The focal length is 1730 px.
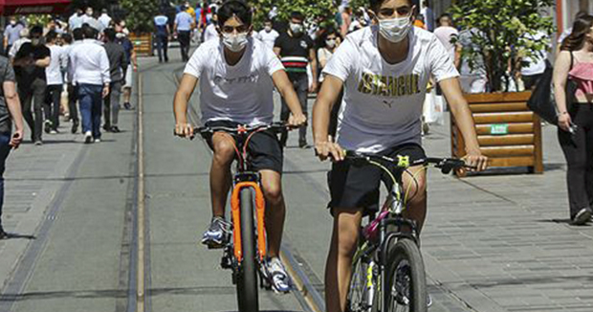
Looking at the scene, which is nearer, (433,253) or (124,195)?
(433,253)

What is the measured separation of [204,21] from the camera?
209 feet

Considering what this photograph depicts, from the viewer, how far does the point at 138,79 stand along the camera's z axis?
4642 cm

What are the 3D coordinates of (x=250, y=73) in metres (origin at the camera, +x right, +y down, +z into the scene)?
(-0.28, -0.51, 10.58)

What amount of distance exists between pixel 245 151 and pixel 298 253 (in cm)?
275

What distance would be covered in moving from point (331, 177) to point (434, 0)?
1819 inches

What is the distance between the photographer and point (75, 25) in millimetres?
47589

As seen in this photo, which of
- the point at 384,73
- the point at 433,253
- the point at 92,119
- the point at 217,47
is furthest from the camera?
the point at 92,119

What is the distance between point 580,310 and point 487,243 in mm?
3295

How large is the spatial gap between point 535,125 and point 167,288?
877 centimetres

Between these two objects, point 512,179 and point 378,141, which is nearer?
point 378,141

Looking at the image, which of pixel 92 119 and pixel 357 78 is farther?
pixel 92 119

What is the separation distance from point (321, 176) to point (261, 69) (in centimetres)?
910

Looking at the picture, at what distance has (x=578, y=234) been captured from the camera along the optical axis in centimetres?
1371

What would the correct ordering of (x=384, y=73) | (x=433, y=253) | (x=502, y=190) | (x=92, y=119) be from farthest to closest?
(x=92, y=119) > (x=502, y=190) > (x=433, y=253) > (x=384, y=73)

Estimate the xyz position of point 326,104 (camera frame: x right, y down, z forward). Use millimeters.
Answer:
(128, -217, 7362)

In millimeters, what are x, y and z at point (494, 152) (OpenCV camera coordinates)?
(2211, -37, 19303)

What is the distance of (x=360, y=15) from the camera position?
41.1 metres

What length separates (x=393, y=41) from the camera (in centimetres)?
738

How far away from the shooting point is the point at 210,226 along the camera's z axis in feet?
34.1

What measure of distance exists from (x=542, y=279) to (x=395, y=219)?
430cm

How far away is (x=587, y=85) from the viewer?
47.6ft

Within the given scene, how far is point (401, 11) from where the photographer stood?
291 inches
